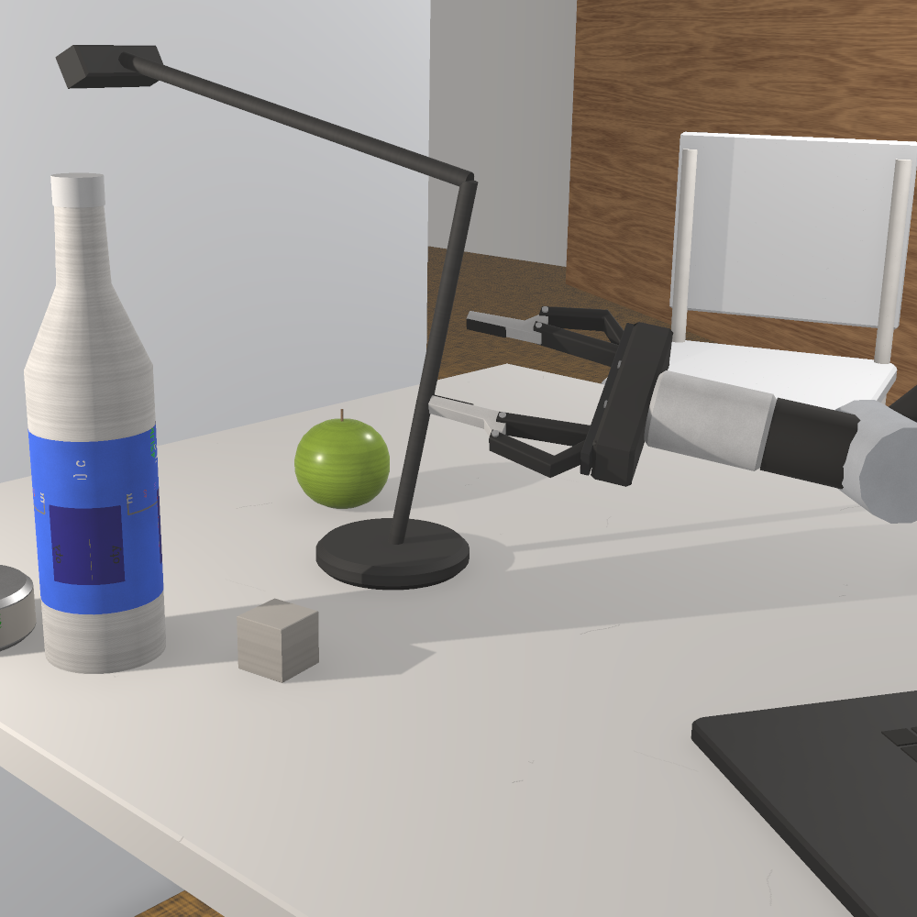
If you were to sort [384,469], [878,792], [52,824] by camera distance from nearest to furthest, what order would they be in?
[878,792] → [384,469] → [52,824]

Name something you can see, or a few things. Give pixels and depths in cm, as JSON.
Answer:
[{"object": "bottle", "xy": [93, 456], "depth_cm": 81.5}]

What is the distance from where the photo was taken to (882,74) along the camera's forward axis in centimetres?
390.8

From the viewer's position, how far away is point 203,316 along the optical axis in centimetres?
152.7

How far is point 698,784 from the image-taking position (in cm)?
74.0

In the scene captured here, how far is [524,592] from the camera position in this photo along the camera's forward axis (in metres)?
0.99

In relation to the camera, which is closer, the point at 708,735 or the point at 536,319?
the point at 708,735

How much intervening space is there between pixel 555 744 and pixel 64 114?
0.88m

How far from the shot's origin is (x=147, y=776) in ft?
2.42

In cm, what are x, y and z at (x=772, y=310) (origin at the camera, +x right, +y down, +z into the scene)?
(58.2, -27.4, 255.0)

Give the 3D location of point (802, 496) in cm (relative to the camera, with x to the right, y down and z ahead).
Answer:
(30.5, 3.4, 121.8)

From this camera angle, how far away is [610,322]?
0.91 m

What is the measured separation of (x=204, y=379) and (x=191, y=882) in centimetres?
92.8

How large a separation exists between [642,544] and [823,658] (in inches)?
8.98

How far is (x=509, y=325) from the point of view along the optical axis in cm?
91.5

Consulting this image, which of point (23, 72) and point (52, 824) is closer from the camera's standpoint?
point (23, 72)

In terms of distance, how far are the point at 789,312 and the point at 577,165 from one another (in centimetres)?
339.7

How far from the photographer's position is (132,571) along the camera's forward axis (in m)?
0.85
